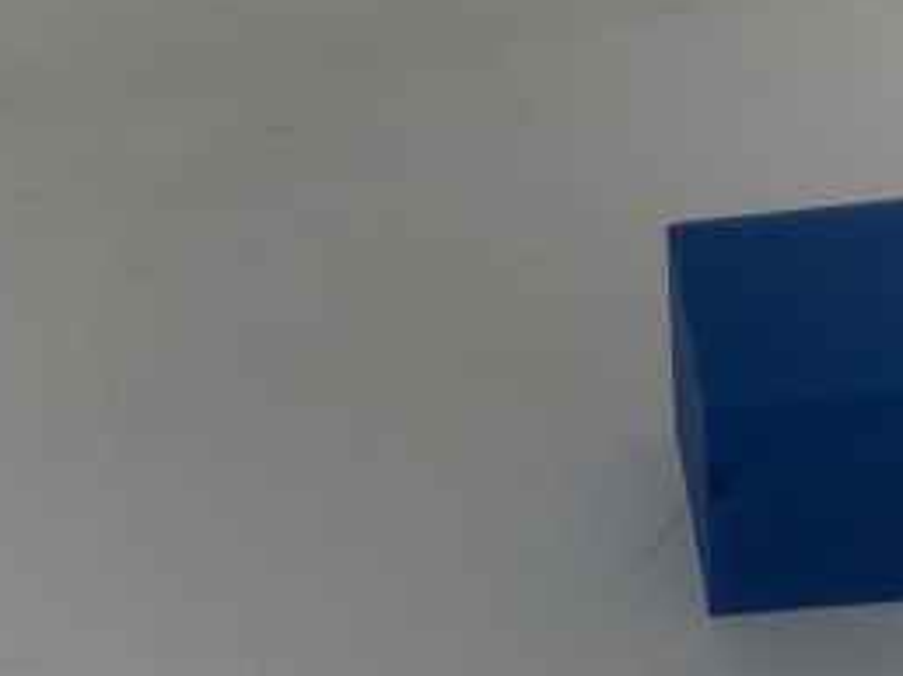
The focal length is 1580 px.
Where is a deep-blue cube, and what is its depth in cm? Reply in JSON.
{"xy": [845, 401], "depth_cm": 24.8}
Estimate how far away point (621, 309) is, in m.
0.35
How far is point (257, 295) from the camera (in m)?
0.38
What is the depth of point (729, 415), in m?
0.25
